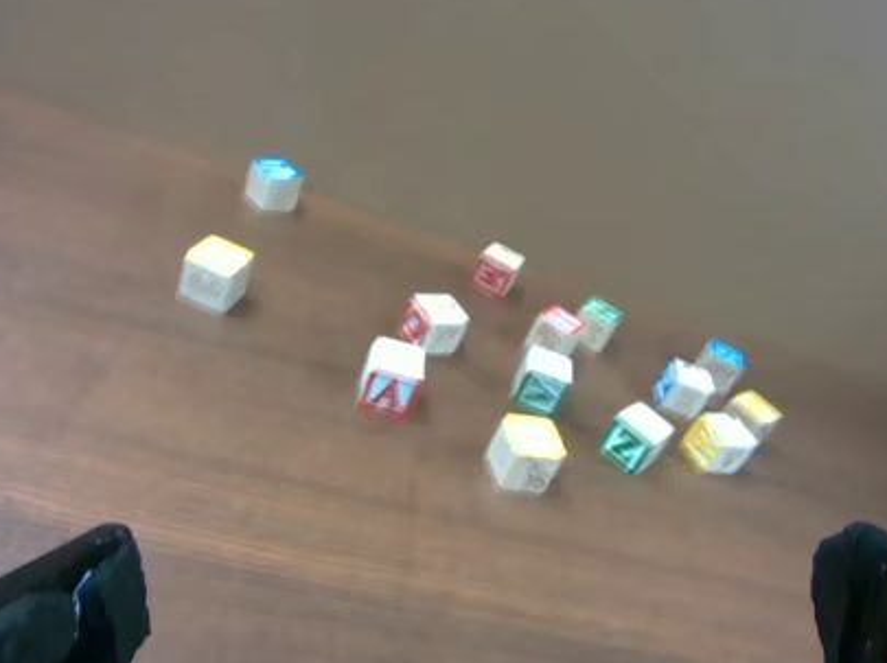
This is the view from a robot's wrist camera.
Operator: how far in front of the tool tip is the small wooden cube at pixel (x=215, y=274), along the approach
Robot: The small wooden cube at pixel (x=215, y=274) is 300 millimetres ahead.
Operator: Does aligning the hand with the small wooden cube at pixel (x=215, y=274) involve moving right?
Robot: No.
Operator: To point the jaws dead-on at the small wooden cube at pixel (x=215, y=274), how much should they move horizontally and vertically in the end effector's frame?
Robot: To line the gripper up with the small wooden cube at pixel (x=215, y=274) in its own frame, it should move 157 millimetres left and 87 millimetres down.
